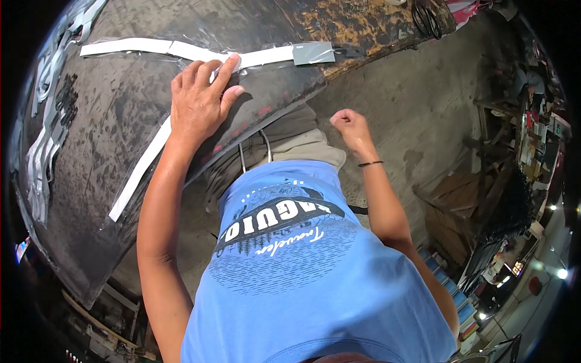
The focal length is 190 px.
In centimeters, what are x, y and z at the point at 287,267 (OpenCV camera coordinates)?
(-0.6, 9.0, 18.8)

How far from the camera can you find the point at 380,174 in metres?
0.368

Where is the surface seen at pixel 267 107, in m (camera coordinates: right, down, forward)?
(-0.042, -0.130, 0.290)

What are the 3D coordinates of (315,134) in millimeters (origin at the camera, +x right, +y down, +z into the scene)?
(58, -124, 448)

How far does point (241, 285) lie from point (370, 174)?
33.0cm

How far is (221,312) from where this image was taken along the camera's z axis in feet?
0.495

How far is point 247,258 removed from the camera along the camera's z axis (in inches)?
8.06

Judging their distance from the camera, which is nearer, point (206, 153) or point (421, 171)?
point (206, 153)

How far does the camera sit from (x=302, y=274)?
7.04 inches

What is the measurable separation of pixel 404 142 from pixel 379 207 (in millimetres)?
1253

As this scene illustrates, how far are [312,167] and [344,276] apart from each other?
291 mm

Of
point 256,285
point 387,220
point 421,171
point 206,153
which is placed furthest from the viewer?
point 421,171

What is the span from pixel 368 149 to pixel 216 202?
1.277 ft

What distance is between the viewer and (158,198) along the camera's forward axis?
231mm

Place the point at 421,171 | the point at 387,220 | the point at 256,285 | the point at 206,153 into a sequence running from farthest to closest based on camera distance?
the point at 421,171
the point at 387,220
the point at 206,153
the point at 256,285

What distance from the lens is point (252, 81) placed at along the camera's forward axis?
0.887ft

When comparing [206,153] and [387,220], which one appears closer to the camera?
[206,153]

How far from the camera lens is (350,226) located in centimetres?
22.8

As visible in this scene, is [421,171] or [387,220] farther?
[421,171]

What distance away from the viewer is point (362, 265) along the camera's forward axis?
17.8 cm

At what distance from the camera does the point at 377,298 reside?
0.147m

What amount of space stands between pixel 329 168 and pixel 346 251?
29.3 centimetres

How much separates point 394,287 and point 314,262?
0.096 m
